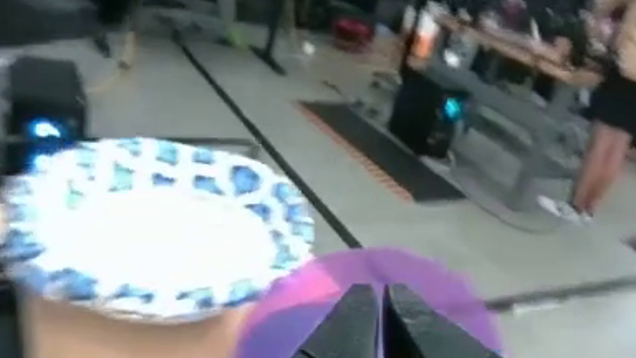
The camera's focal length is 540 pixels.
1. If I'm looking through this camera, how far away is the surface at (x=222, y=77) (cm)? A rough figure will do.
415 centimeters
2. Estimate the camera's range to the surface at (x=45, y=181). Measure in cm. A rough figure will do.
34 centimeters
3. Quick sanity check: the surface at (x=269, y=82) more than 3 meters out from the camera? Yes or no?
Yes
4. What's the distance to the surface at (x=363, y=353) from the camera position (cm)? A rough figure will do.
7 centimeters
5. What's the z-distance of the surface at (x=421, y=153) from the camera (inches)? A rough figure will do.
140 inches
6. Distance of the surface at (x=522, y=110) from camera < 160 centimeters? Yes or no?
No
